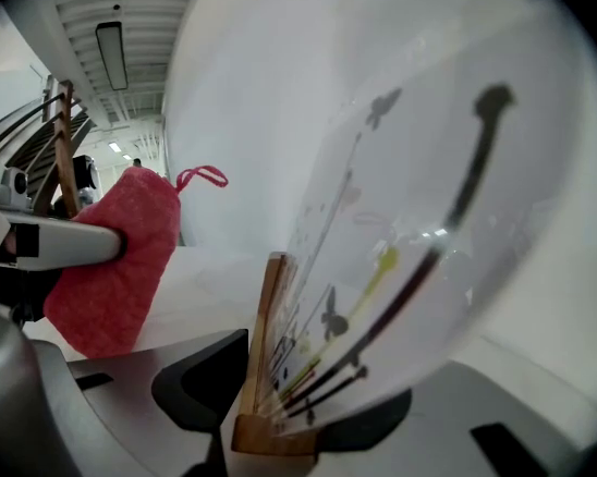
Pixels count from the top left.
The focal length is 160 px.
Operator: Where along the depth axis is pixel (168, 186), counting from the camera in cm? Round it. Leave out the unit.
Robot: 11
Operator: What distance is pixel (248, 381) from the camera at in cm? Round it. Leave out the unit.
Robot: 7
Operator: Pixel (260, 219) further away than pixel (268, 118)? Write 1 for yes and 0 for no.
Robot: 1
